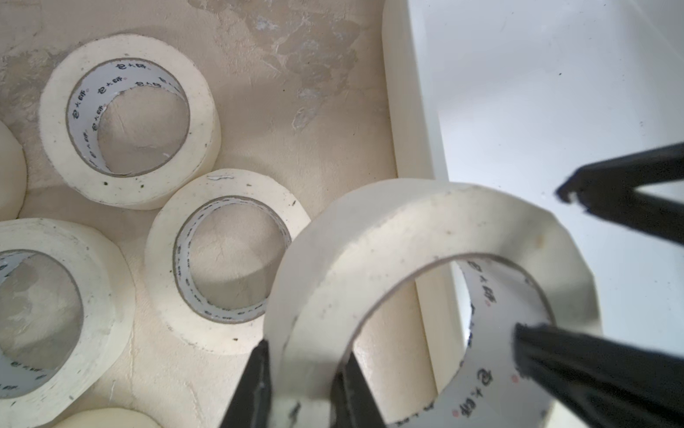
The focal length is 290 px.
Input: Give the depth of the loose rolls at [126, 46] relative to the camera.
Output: Approx. 181 millimetres.
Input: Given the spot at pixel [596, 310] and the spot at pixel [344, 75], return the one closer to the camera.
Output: The spot at pixel [596, 310].
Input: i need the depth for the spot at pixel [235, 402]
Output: Approx. 71 millimetres.
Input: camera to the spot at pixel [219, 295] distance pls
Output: Approx. 219 millimetres.
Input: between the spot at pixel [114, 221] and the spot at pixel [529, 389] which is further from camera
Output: The spot at pixel [114, 221].
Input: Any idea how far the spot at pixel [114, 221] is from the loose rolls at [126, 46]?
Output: Approx. 119 millimetres.
